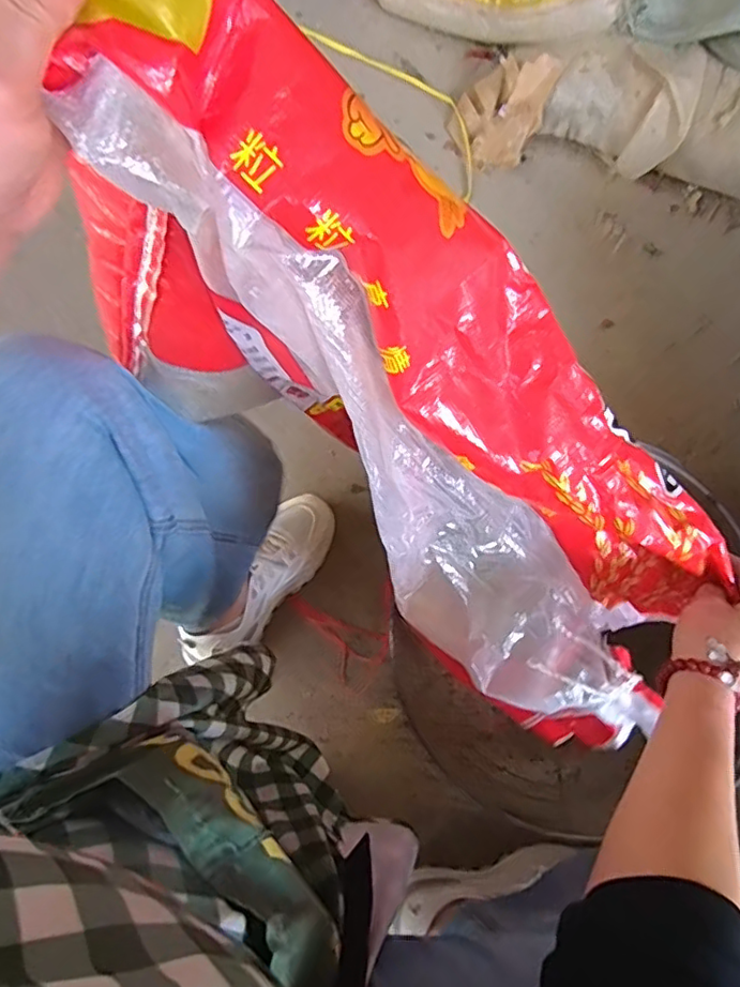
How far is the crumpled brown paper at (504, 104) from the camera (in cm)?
93.3
